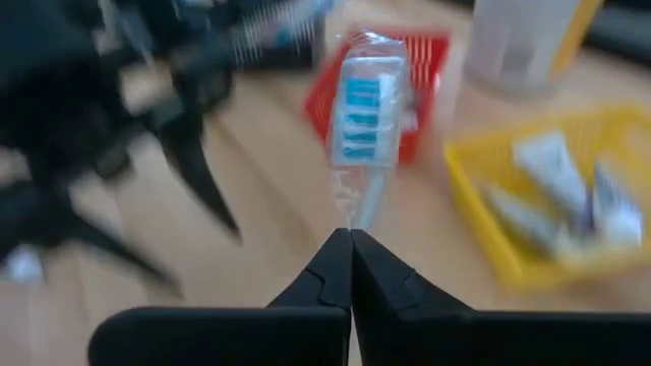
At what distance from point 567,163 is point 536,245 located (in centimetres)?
6.6

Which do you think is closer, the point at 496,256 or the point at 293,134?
the point at 496,256

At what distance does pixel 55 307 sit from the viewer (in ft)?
0.907

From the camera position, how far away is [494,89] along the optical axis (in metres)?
0.357

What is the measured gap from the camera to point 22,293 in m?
0.290

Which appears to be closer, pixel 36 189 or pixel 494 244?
pixel 36 189

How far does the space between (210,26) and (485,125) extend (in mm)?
450

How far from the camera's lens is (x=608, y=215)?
0.205 meters

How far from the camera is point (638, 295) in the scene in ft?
0.715

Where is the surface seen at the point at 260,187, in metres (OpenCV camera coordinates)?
(-0.061, 0.003, 0.324)

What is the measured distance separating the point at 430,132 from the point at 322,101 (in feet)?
0.375

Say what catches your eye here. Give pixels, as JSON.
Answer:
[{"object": "wrapped blue-and-white toothbrush", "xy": [363, 112]}]

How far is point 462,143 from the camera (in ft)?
0.810

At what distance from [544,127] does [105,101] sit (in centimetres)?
29.1

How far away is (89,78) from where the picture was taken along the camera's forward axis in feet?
0.529

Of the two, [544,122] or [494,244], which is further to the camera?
[544,122]

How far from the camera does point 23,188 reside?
0.478 feet

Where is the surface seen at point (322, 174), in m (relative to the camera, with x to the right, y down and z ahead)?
(0.000, -0.010, 0.323)
